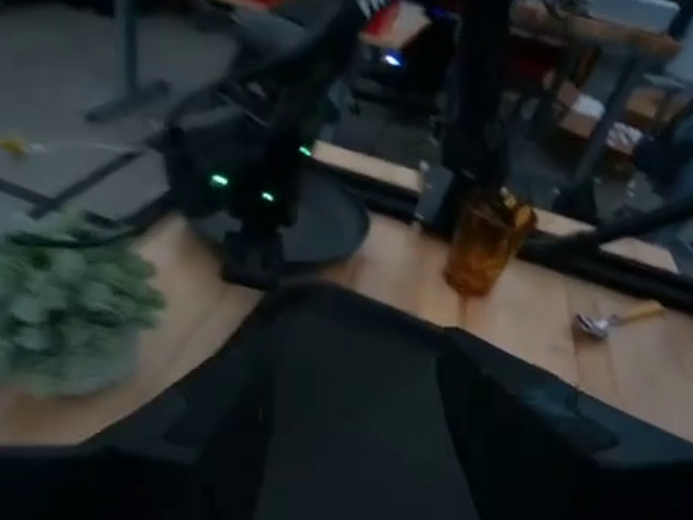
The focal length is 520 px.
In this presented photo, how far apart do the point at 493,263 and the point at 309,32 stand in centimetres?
36.7

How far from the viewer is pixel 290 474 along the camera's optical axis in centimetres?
39.9

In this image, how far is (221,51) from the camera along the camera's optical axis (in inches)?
155.61

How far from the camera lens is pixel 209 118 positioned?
1.245 feet

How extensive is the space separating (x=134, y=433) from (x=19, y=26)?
4.509 metres

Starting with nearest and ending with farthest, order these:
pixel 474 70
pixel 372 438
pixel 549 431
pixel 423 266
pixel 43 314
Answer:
pixel 549 431, pixel 43 314, pixel 372 438, pixel 474 70, pixel 423 266

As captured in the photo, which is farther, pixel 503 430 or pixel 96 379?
pixel 96 379

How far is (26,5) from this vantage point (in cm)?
395.9

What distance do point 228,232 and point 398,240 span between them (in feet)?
1.008

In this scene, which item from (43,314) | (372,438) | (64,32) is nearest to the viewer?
(43,314)

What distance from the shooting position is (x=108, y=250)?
1.274 feet

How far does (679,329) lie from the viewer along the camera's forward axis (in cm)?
70.0

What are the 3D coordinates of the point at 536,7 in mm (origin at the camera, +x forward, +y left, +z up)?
(1981, -715, 955)

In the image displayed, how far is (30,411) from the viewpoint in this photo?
1.303 feet

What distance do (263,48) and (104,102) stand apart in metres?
2.786

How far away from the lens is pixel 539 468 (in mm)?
70

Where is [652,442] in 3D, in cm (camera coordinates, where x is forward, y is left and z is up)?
(6.4, -3.7, -2.2)

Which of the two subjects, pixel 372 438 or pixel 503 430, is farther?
pixel 372 438

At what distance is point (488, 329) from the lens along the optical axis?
614 millimetres

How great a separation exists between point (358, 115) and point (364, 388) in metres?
3.172

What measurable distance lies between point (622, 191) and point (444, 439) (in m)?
3.005

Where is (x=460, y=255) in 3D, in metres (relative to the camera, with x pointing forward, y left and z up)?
(0.648, -0.140, 0.006)

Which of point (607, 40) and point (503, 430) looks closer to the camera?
point (503, 430)
